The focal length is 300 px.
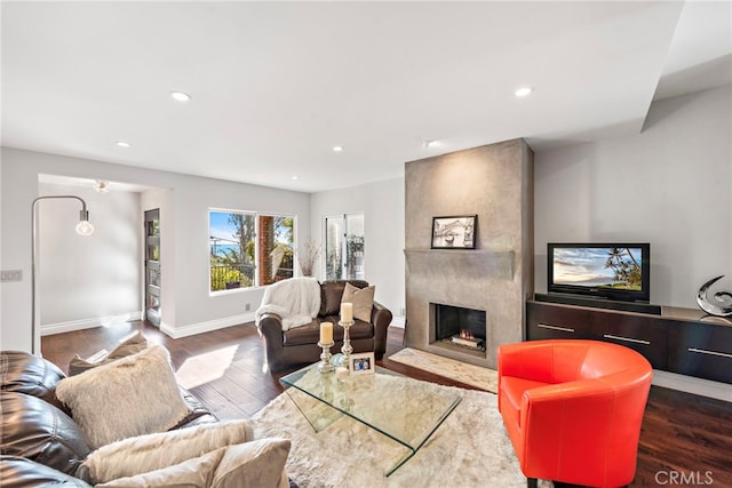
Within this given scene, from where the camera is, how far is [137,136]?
3.04 m

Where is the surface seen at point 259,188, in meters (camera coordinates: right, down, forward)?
(-2.06, -1.08, 5.72)

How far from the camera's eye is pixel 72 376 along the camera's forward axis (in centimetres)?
149

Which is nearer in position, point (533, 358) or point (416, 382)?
point (533, 358)

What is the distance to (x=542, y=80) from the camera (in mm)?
2037

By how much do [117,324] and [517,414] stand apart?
6437 millimetres

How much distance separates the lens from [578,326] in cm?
300

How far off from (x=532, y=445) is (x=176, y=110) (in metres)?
3.38

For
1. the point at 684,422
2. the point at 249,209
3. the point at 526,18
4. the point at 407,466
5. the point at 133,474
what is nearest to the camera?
the point at 133,474

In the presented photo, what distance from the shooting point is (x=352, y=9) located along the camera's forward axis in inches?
54.9

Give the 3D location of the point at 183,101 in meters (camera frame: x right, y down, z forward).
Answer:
(-1.40, -1.10, 2.28)

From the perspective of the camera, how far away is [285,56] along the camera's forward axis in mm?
1739

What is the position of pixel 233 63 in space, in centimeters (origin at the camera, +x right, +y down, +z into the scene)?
(-80, -110, 181)

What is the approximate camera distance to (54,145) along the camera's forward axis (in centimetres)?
329

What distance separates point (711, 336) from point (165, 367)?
4.04m

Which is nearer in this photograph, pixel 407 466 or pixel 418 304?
pixel 407 466

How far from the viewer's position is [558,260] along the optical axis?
3.36 meters

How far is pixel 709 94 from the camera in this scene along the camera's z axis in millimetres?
2777

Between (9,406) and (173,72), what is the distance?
6.13ft

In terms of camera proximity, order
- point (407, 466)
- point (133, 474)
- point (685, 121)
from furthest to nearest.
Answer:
point (685, 121), point (407, 466), point (133, 474)

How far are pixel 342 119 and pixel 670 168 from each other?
3.31 meters

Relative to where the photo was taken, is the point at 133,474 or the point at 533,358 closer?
the point at 133,474

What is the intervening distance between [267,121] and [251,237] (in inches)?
136
